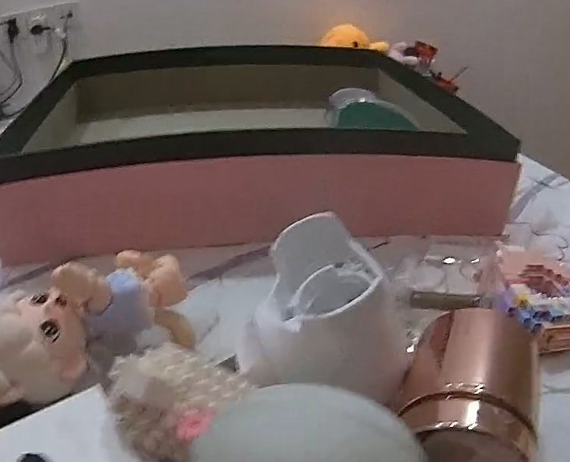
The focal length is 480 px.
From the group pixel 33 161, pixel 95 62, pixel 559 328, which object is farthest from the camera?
pixel 95 62

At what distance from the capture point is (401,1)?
1.30 meters

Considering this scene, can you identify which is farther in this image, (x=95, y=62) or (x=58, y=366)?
(x=95, y=62)

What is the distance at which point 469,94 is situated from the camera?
4.840 ft

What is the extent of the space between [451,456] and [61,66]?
139.2cm

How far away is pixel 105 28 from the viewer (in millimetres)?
1204

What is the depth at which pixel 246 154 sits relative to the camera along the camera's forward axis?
0.21 metres

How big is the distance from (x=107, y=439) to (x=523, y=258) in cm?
18.1

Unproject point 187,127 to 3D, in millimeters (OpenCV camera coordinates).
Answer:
(-72, -81, 360)

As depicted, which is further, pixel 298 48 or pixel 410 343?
pixel 298 48

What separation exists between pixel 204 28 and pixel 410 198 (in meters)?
1.20

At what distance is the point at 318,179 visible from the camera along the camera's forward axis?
0.724 ft

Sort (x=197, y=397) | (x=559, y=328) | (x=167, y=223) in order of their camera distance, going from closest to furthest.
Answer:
(x=197, y=397), (x=559, y=328), (x=167, y=223)

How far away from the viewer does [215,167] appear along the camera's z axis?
20.8cm

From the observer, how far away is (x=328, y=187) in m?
0.22

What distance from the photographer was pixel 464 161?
8.99 inches

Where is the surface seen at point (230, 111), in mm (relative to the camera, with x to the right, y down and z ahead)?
(-43, -101, 391)

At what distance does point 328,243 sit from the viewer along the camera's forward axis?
0.527 ft

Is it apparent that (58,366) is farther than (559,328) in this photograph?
No

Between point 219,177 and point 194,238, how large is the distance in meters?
0.03

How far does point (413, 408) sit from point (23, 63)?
1.43 meters

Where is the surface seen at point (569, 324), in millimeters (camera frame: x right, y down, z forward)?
(117, 31, 168)

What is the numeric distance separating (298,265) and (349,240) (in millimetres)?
19
